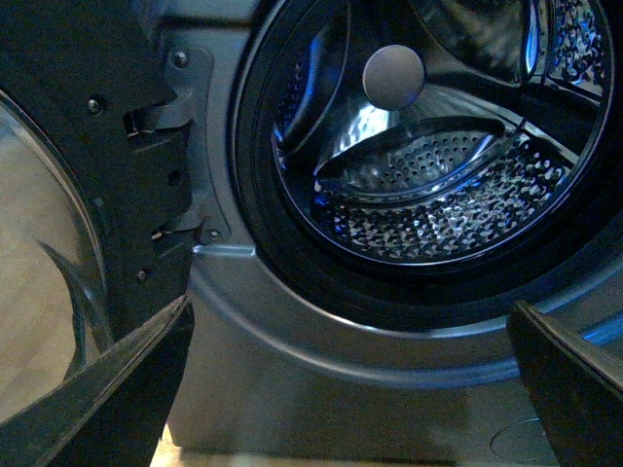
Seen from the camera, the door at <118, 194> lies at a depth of 10 inches.
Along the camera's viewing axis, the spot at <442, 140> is 30 inches out.
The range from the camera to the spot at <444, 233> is 25 inches.
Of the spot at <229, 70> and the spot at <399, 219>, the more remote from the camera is the spot at <399, 219>.
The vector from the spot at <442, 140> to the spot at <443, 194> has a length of 4 inches.
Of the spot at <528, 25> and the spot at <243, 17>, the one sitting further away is the spot at <528, 25>.
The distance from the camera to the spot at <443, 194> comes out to 30 inches.
